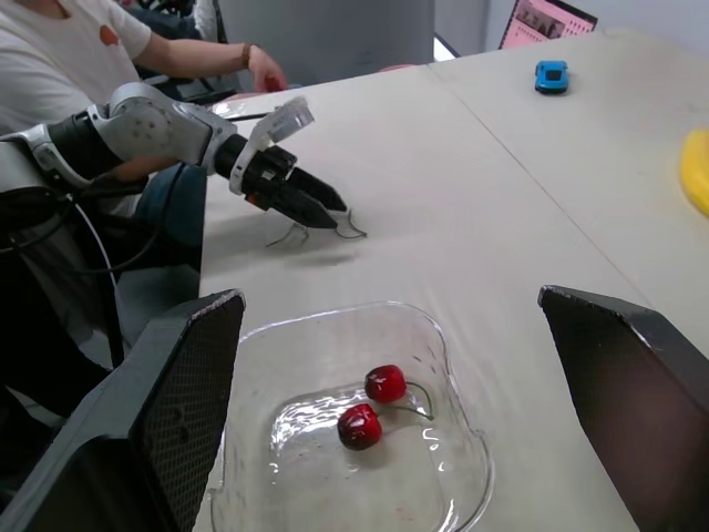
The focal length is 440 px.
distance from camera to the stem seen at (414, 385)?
around 33.2 cm
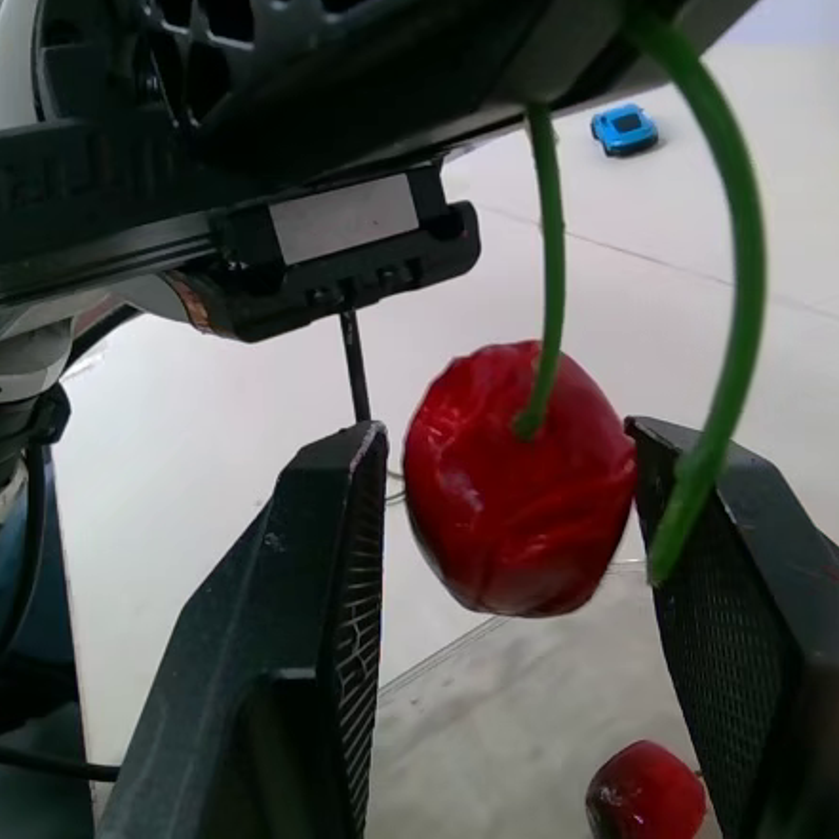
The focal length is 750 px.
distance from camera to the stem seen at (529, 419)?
around 7.5 cm
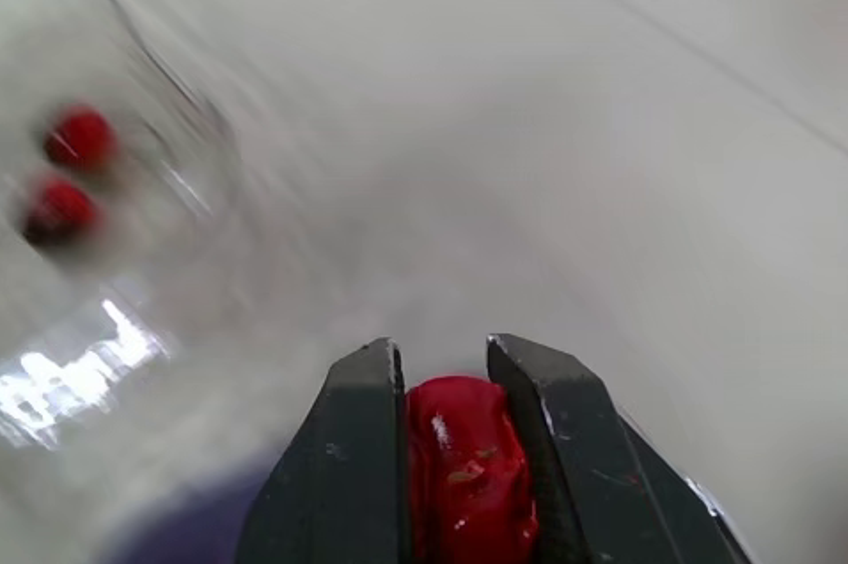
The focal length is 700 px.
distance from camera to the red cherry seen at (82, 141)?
around 28.9 cm
